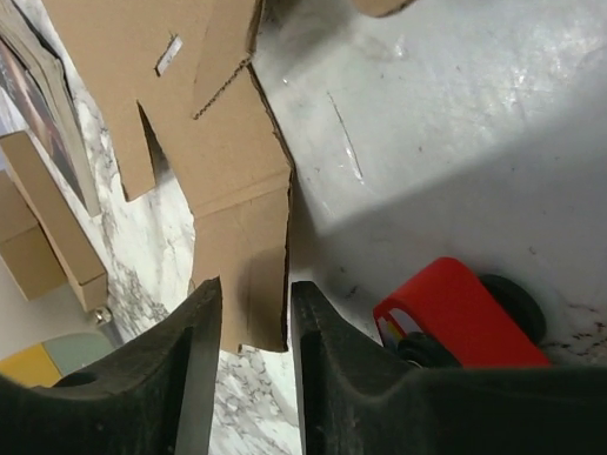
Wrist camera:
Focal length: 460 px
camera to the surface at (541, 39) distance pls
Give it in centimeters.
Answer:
6.9
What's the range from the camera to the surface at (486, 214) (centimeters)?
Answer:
9.0
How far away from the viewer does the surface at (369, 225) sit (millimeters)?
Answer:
118
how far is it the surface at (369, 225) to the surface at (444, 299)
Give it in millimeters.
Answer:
35
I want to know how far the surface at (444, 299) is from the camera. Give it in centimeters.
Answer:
8.8
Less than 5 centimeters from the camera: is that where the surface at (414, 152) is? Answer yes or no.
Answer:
no
